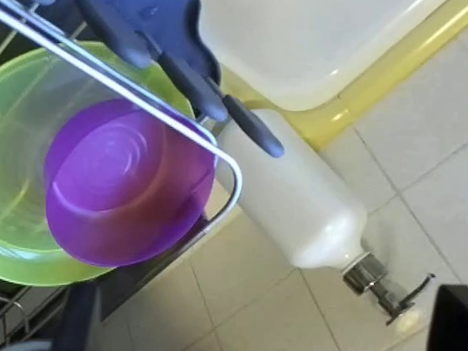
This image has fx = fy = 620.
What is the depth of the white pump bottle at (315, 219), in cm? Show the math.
Actual size ≈ 7.1 cm
Edges: (281, 250), (349, 189)
Size in pixels = √((349 − 281)² + (250 − 189)²) = 91 px
Distance from the camera = focal length × actual size / size in pixels = 620 × 7.1 / 91 = 48.4 cm
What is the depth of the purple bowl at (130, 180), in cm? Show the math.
Actual size ≈ 11.6 cm
Edges: (50, 148), (187, 232)
Size in pixels = √((187 − 50)² + (232 − 148)²) = 161 px
Distance from the camera = focal length × actual size / size in pixels = 620 × 11.6 / 161 = 44.7 cm
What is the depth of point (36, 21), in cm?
32.5
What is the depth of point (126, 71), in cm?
37.2
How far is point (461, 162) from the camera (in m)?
0.486
